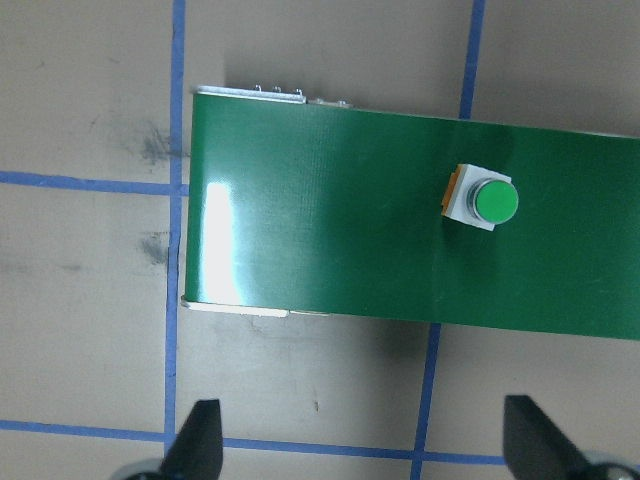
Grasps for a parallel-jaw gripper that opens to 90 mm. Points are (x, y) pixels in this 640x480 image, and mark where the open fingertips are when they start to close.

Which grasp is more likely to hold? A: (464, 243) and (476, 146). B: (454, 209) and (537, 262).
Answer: A

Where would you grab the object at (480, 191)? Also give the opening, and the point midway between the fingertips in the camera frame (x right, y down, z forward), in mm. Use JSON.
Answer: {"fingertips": [[429, 177], [515, 219]], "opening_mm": 69, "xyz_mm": [104, -27, 326]}

